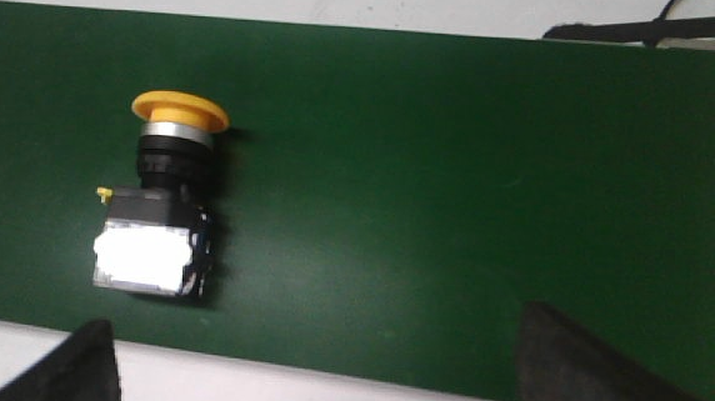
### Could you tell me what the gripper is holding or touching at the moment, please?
Nothing, as far as can be seen.

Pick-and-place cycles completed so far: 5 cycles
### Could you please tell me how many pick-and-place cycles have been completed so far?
5 cycles

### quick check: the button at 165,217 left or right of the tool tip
Left

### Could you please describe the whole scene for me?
A push-button switch with a yellow mushroom-shaped head and a black body lies on its side on a dark green surface with pale edges. Dark, blurry gripper fingers show at the bottom corners, and a black strip or cable is visible at the top right. The rest of the green surface is empty.

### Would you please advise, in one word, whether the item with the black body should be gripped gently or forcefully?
Gently

